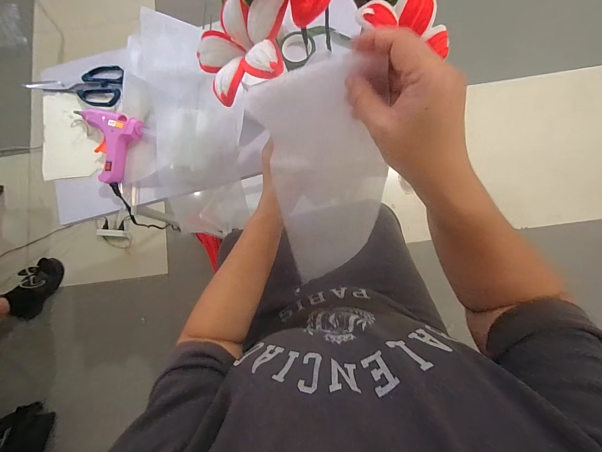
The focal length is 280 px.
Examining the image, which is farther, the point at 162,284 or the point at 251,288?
the point at 162,284

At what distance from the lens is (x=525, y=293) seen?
0.884 feet

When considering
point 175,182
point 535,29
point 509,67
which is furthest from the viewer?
point 509,67

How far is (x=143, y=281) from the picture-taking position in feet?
3.539

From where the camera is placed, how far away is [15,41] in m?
1.267

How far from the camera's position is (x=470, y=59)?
1940 millimetres

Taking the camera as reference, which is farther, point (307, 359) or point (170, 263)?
point (170, 263)

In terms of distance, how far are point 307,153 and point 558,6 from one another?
213.6cm

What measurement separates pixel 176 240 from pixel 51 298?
0.538 metres

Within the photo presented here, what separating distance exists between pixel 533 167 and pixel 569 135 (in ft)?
0.470

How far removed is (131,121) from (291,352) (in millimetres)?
400

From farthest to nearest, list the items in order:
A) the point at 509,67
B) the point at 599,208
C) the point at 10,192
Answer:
the point at 509,67 → the point at 10,192 → the point at 599,208

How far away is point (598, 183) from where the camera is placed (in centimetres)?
100.4

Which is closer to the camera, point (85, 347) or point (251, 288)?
point (251, 288)

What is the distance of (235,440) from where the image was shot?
21.1cm

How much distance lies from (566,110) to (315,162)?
119.3 centimetres

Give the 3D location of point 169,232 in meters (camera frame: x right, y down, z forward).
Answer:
(-0.524, 0.028, 1.097)

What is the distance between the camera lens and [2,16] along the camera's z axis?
1.242m

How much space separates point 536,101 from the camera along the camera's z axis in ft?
3.329

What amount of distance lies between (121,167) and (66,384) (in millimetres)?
1140

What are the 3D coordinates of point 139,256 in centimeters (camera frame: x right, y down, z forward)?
(-63.4, 12.1, 108.4)

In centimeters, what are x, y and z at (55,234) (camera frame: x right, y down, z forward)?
(-100.3, 3.4, 112.7)

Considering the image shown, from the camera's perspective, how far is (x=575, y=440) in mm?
163
